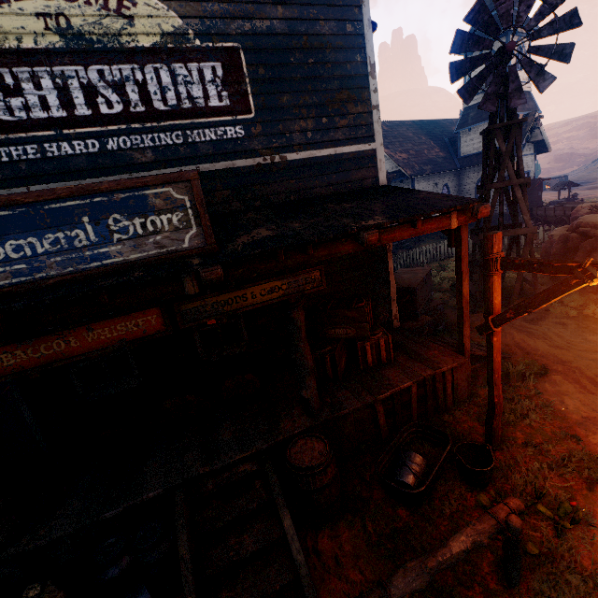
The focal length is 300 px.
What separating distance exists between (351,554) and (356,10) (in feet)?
28.0

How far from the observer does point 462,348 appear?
5.58 meters

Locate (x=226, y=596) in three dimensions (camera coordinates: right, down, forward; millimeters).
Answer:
(-776, 3188, 3203)

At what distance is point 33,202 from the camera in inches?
110

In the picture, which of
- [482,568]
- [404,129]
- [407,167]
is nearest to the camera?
[482,568]

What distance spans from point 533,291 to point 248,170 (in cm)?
995

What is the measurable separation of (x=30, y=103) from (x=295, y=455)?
6.03m

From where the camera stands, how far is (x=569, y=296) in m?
9.37

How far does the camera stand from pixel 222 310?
12.0 feet

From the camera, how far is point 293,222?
429 centimetres

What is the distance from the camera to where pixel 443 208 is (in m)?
4.16

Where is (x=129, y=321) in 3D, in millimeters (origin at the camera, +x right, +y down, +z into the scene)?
(-1885, 255, 3324)

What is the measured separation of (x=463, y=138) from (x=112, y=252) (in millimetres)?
29890

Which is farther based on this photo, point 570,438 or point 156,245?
point 570,438

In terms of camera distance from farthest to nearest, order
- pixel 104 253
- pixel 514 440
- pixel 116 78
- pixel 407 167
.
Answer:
pixel 407 167 → pixel 514 440 → pixel 116 78 → pixel 104 253

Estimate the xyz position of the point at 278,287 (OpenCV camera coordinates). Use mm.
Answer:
(-260, -151, 3869)

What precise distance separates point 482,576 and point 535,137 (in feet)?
94.8

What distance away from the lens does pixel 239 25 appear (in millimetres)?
4805

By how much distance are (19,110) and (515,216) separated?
1206cm

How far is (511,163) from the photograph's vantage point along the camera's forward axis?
9.03 meters

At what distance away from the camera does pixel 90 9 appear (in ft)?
13.6

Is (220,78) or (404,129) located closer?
(220,78)

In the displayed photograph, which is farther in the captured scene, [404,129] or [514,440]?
[404,129]
